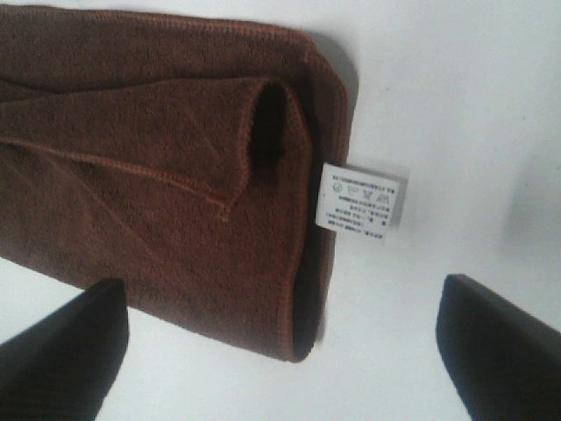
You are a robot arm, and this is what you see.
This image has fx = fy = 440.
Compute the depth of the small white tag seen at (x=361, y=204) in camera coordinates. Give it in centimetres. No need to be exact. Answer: Around 17 centimetres.
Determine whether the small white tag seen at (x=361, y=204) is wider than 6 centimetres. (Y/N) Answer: N
